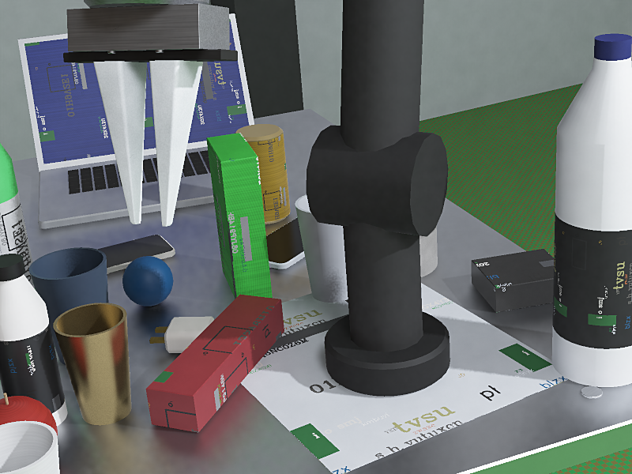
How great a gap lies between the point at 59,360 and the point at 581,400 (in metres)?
0.52

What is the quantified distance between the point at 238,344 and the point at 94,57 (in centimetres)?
42.1

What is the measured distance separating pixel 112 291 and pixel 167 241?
0.15 m

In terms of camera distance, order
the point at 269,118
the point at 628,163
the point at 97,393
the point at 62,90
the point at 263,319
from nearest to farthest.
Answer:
the point at 628,163, the point at 97,393, the point at 263,319, the point at 62,90, the point at 269,118

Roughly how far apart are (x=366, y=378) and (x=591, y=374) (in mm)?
205

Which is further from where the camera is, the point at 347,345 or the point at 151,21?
the point at 347,345

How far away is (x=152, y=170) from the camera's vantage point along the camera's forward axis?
1.54 meters

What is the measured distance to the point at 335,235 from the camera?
1.07 m

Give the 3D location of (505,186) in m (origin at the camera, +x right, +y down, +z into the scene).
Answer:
(0.648, -0.175, 3.419)

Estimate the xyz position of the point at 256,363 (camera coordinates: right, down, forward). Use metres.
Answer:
(-0.059, 0.125, 0.994)

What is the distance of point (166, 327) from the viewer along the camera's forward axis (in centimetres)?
105.1

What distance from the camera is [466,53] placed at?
4.19 meters

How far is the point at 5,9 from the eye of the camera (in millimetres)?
3280

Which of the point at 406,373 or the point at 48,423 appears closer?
the point at 48,423

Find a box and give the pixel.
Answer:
(215,363)

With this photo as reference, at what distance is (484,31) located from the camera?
13.766ft

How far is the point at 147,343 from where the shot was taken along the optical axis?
3.458 ft

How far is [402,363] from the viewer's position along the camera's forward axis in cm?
91.0
